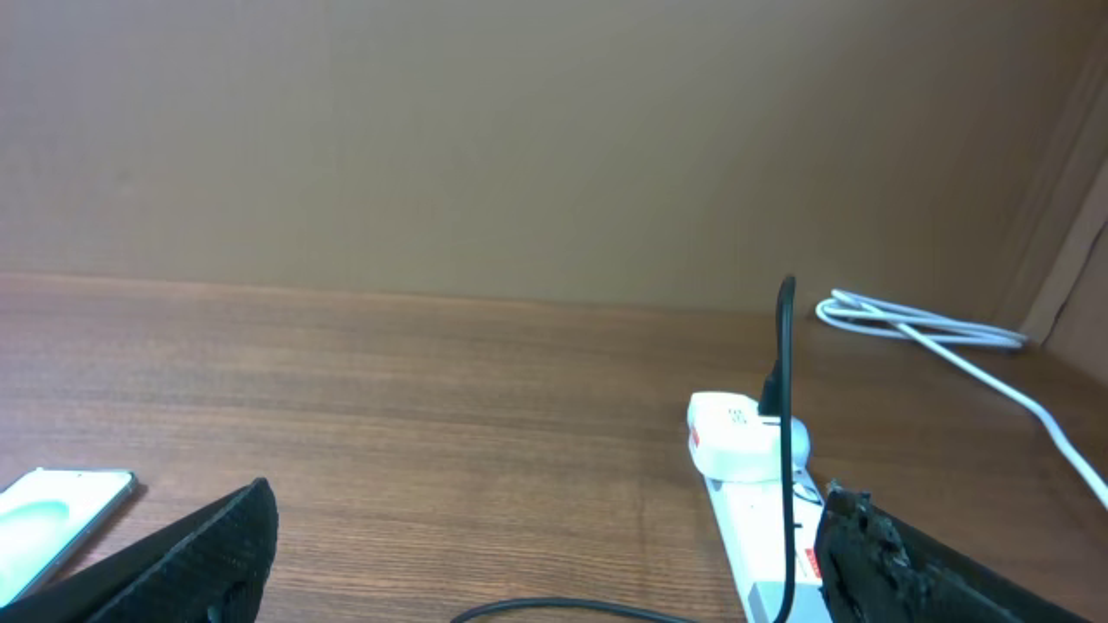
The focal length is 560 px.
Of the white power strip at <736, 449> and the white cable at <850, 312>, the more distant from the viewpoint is the white cable.
